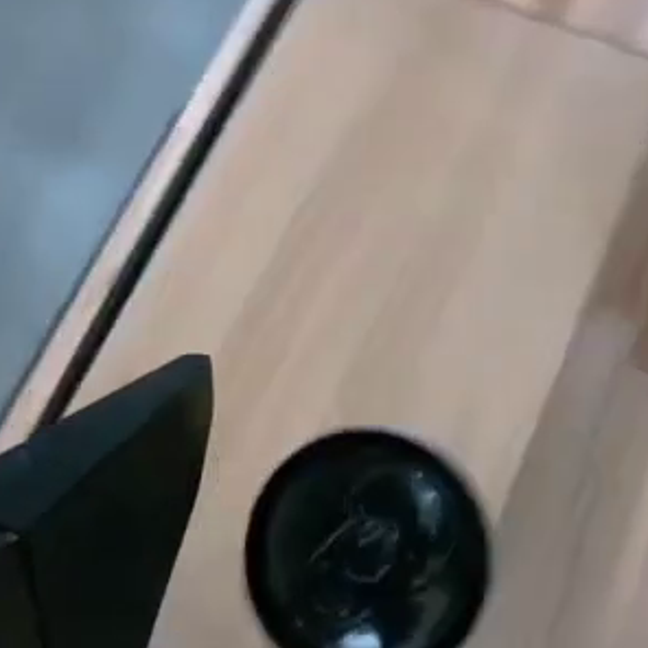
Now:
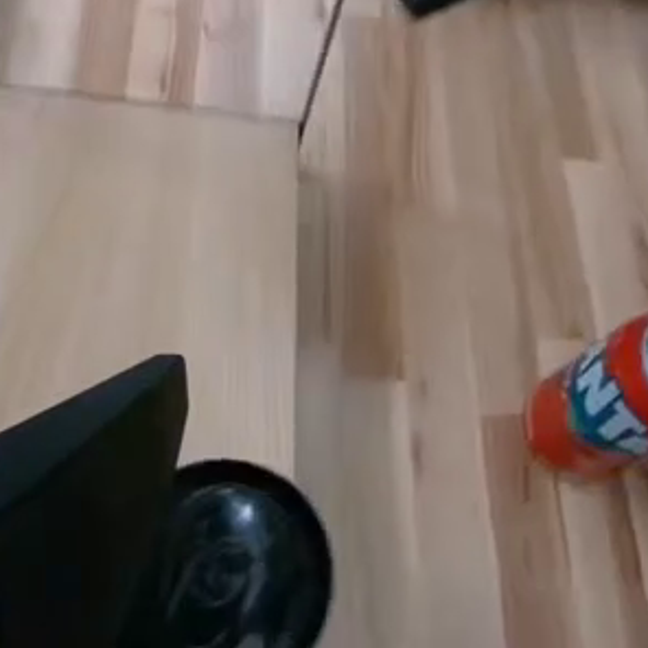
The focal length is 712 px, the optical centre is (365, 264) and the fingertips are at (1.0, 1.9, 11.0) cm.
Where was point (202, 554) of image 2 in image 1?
[353, 522]
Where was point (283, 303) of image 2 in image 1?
[584, 266]
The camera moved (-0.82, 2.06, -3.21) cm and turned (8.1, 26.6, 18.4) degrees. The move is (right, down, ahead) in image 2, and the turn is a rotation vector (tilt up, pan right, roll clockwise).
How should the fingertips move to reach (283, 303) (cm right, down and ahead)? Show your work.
In image 1: (584, 266)
Lens distortion: small
Without the rotation = (584, 266) rotated by (-8.1, -26.6, -18.4) degrees = (257, 351)
Disparity in y = 351 - 303 = 48 px
Pixels from centre = 351 - 264 = 87 px
Depth = (focal length × move down - pixels from centre × move ahead) / disparity = (712 × 2.06 - 87 × (-3.21)) / 48 = (1466.72 - (-279.27)) / 48 = 1745.99 / 48 = 36.4 cm
Right of the camera = (x - centre x) × depth / focal length = (283 - 365) × 36.4 / 712 = -4.2 cm
Down from the camera = (y - centre y) × depth / focal length = (303 - 264) × 36.4 / 712 = 2.0 cm
From the fingertips = (right, down, depth) - fingertips = (-4.2, 2.0, 36.4) - (1.0, 1.9, 11.0) = (-5.2, 0.1, 25.4) cm
Is that point where the fingertips would close? no
